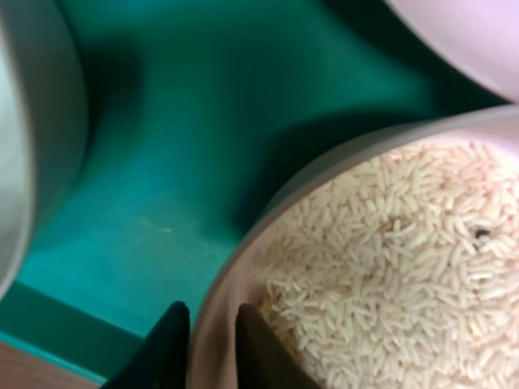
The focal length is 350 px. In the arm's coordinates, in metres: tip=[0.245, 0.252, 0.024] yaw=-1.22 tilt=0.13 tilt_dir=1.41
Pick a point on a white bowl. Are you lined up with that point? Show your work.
White bowl: at (496, 37)
Spot straight below the gripper: (210, 321)
Error right in the image ~ 0.066 m
Error up in the image ~ 0.072 m
Image right, in the arm's axes = (cos(yaw), sin(yaw)) = (cos(-1.22), sin(-1.22)) = (0.344, -0.939)
Image up, in the arm's axes = (-sin(yaw), cos(yaw)) = (0.939, 0.344)
Move = error right * image right + error up * image up = 0.066 * (0.344, -0.939) + 0.072 * (0.939, 0.344) = (0.090, -0.037) m
Target = tip + move = (0.245, 0.252) + (0.090, -0.037) = (0.335, 0.215) m
Length of the move = sqrt(0.090**2 + (-0.037)**2) = 0.097 m
Lined up (within 0.02 m)? 0.097 >= 0.02, so no
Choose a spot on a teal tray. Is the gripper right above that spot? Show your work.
Teal tray: at (237, 84)
Spot straight below the gripper: (210, 321)
Error right in the image ~ 0.005 m
Error up in the image ~ 0.060 m
Image right, in the arm's axes = (cos(yaw), sin(yaw)) = (cos(-1.22), sin(-1.22)) = (0.344, -0.939)
Image up, in the arm's axes = (-sin(yaw), cos(yaw)) = (0.939, 0.344)
Move = error right * image right + error up * image up = 0.005 * (0.344, -0.939) + 0.060 * (0.939, 0.344) = (0.058, 0.016) m
Target = tip + move = (0.245, 0.252) + (0.058, 0.016) = (0.303, 0.268) m
Length of the move = sqrt(0.058**2 + 0.016**2) = 0.060 m
Lined up (within 0.02 m)? 0.060 >= 0.02, so no
